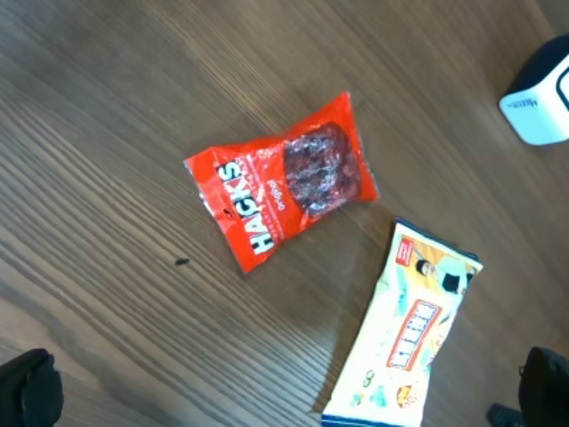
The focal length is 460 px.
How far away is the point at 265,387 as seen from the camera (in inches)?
18.18

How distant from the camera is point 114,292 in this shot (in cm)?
39.1

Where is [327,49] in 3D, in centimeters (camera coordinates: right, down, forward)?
(4.3, -16.3, 45.6)

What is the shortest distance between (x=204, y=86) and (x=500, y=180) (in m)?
0.39

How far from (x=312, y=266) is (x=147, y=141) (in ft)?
0.66

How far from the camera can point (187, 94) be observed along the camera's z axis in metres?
0.40

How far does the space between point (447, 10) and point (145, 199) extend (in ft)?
1.29

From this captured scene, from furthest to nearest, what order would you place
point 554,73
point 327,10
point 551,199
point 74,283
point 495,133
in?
point 551,199, point 495,133, point 554,73, point 327,10, point 74,283

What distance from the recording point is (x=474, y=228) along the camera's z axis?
565 millimetres

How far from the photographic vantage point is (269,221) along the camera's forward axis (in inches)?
16.30

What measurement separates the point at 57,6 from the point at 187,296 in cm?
25.7

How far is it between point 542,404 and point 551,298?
65.1cm

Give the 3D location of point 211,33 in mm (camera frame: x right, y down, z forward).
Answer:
(-64, -158, 405)

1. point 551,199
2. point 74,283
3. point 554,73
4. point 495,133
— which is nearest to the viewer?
point 74,283

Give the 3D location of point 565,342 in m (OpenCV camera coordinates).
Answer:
(0.413, 0.189, 0.668)

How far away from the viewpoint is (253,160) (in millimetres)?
404

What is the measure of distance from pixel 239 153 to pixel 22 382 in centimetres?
33.0

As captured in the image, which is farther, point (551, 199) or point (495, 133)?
point (551, 199)

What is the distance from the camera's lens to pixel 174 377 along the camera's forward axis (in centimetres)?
42.0

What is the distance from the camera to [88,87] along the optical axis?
36.7cm

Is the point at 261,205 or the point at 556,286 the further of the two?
the point at 556,286

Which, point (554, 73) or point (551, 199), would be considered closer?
point (554, 73)

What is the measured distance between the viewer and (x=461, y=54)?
0.53 meters
